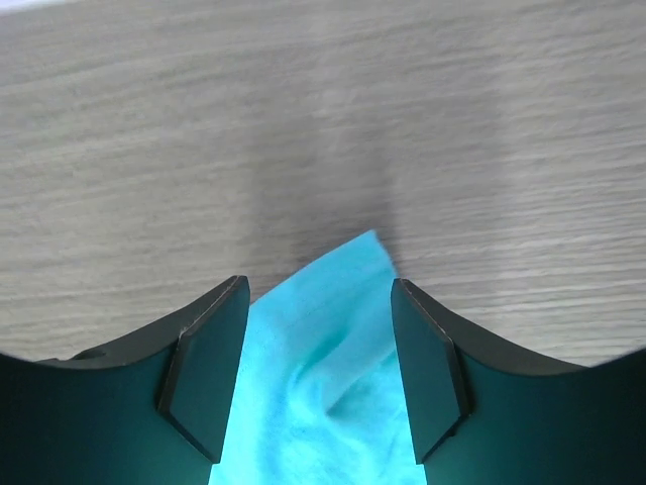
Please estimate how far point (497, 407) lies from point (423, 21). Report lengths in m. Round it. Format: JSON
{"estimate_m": 0.16}
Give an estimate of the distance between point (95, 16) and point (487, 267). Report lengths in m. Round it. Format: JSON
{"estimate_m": 0.22}
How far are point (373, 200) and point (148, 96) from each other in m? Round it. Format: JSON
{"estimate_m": 0.12}
